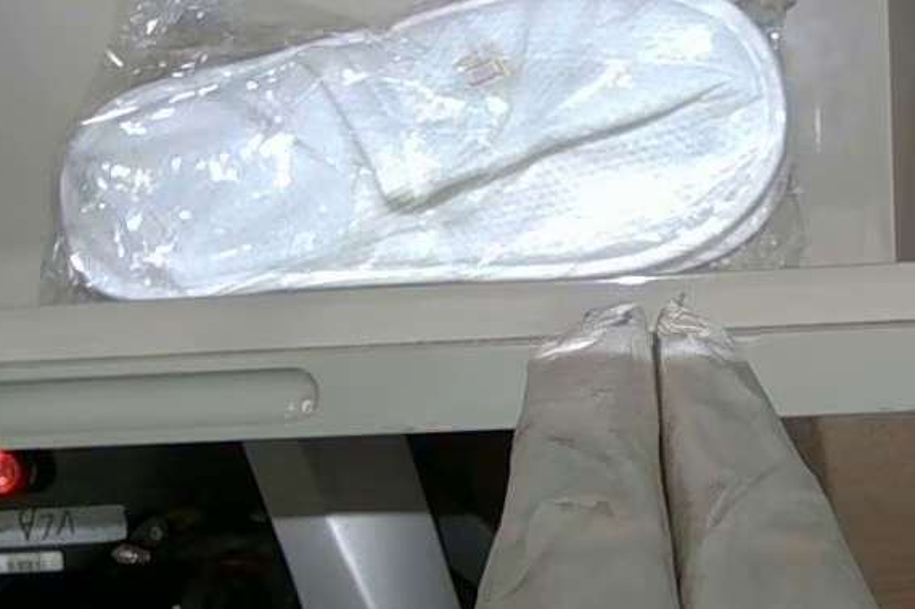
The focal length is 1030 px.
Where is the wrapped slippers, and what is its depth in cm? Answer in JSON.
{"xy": [426, 138], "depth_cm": 36.5}
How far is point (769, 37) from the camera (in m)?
0.36
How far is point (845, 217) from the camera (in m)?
0.40
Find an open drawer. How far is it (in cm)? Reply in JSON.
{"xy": [491, 373], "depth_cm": 21.0}
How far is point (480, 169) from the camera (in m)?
0.36
